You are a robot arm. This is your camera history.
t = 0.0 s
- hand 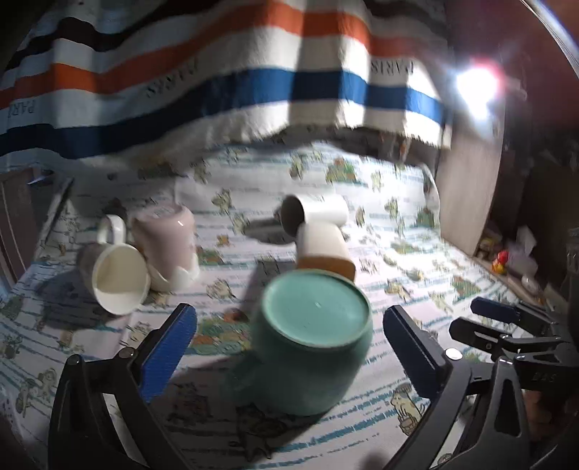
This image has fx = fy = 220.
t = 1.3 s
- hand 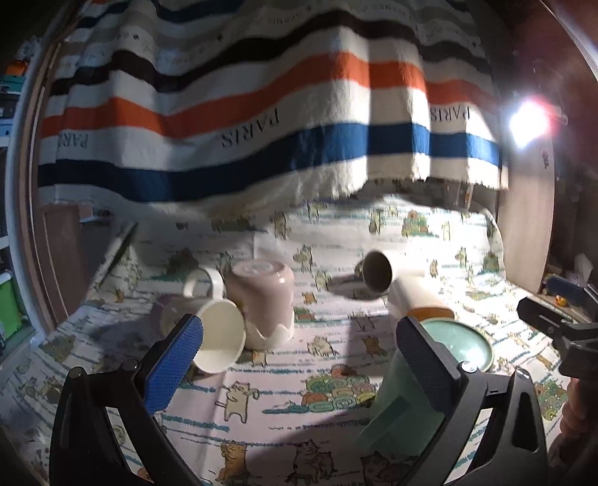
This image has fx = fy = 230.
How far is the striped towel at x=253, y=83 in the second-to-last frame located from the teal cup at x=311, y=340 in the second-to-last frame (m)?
0.327
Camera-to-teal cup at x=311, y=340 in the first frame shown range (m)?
0.110
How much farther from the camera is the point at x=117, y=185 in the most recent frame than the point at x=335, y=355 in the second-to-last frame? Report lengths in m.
0.219
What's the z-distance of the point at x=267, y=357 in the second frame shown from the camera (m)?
0.243
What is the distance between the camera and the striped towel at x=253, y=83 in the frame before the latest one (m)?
0.262
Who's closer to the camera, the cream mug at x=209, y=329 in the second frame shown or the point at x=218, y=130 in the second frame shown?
cream mug at x=209, y=329 in the second frame shown
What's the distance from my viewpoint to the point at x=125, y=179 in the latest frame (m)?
0.310
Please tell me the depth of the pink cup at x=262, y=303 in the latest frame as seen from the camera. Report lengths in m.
0.239
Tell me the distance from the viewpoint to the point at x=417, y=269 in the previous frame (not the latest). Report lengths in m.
0.349
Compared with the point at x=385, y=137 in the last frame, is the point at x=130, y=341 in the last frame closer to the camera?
yes
